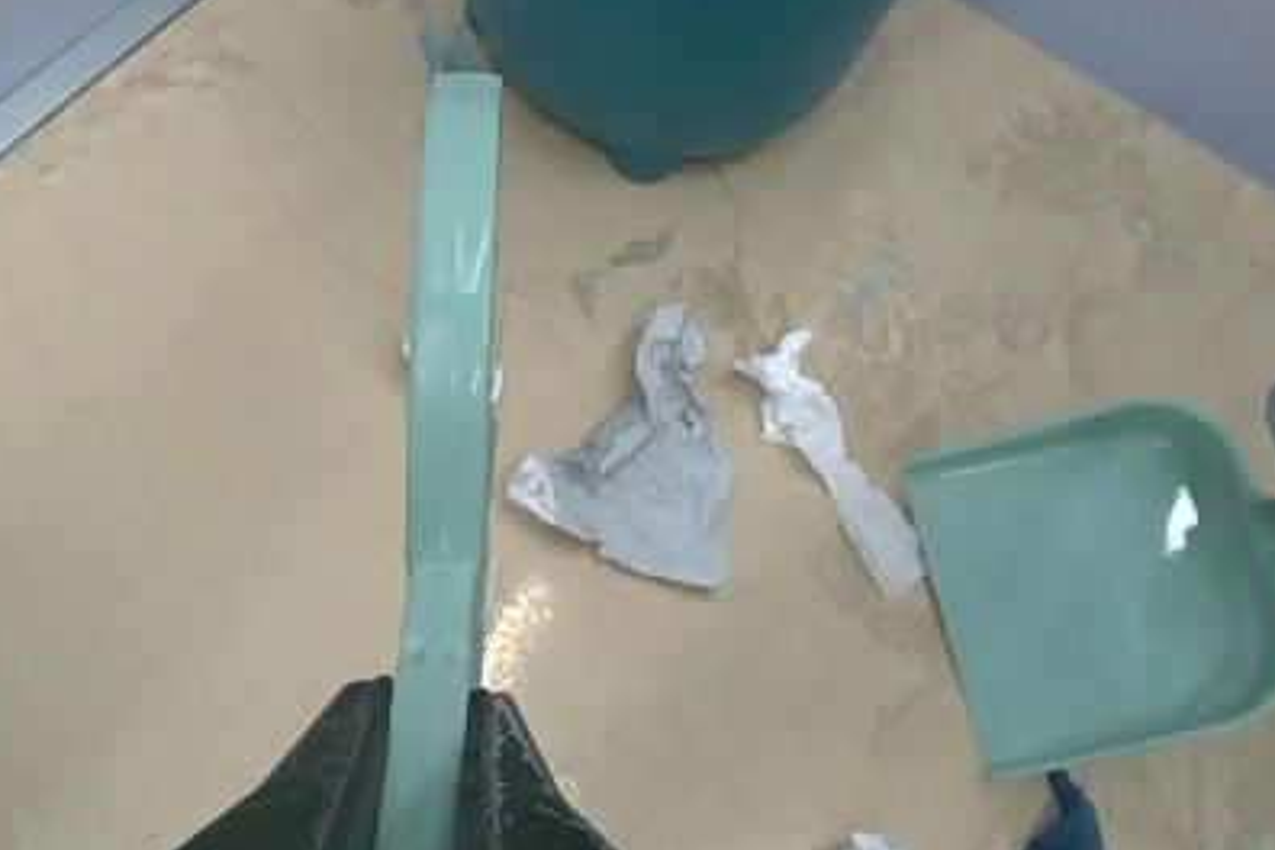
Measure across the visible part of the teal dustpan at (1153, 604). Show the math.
Actual size ≈ 13.8 cm
Edge pixels: (1101, 409), (1189, 735)
Size in pixels = √((1189 - 1101)² + (735 - 409)²) = 338 px
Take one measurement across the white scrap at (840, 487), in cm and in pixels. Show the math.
Actual size ≈ 12.4 cm
Edge pixels: (769, 351), (896, 593)
Size in pixels = √((896 - 769)² + (593 - 351)²) = 273 px
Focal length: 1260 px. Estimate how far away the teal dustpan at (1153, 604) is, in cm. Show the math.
Distance from the camera = focal length · actual size / size in pixels = 1260 · 13.8 / 338 = 51.4 cm
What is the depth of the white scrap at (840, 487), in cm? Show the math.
Distance from the camera = focal length · actual size / size in pixels = 1260 · 12.4 / 273 = 57.2 cm
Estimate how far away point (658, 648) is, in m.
0.52
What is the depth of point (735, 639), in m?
0.53
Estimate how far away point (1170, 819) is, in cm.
52.7
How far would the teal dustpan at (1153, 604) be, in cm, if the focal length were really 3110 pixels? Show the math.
Distance from the camera = focal length · actual size / size in pixels = 3110 · 13.8 / 338 = 127.0 cm
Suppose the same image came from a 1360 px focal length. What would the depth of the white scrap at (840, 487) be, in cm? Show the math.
Distance from the camera = focal length · actual size / size in pixels = 1360 · 12.4 / 273 = 61.8 cm
